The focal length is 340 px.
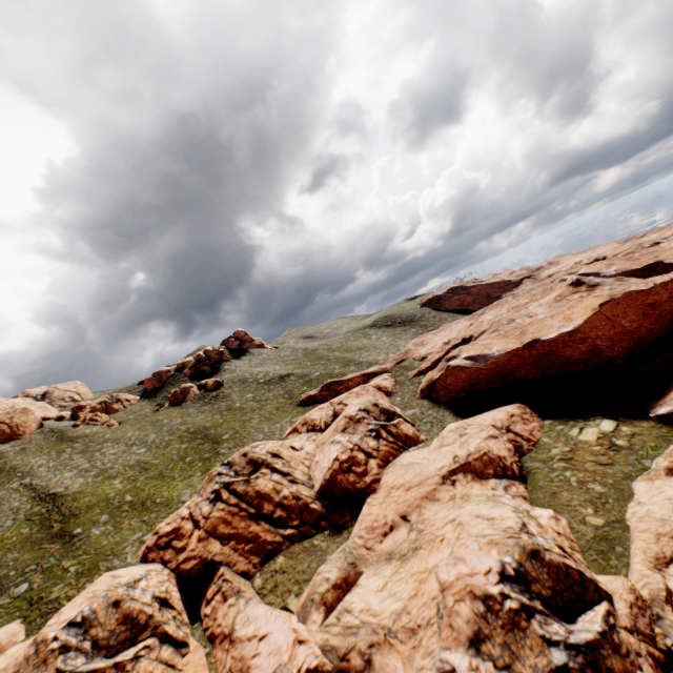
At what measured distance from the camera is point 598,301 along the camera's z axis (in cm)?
4306

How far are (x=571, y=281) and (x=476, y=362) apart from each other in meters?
28.1

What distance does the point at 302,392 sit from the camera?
65562mm

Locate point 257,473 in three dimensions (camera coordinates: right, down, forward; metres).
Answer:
(-8.49, 14.68, 36.00)

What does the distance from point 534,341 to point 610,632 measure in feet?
108

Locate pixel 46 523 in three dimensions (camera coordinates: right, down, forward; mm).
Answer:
(-35783, 23054, 41562)

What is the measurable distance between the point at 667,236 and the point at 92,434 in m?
130

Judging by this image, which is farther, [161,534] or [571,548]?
[161,534]

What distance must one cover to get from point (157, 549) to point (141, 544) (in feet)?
25.1

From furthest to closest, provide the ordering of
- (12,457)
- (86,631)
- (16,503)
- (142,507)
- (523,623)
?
(12,457) > (16,503) > (142,507) > (86,631) > (523,623)

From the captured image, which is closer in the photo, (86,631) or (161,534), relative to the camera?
(86,631)

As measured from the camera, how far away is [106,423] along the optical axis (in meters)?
67.7

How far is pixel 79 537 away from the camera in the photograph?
38.6 m

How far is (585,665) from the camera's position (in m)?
14.7

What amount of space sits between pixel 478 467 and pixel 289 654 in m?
20.5

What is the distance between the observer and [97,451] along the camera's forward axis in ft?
188

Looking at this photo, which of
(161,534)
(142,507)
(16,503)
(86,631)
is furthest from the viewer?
(16,503)

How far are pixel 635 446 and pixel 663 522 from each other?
1155cm

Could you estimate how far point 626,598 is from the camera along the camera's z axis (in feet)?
60.4

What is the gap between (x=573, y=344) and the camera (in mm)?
42312

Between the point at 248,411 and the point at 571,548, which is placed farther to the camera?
the point at 248,411

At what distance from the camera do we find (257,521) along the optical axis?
32.2 m

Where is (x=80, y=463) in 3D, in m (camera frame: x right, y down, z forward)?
(-41.28, 20.43, 54.25)
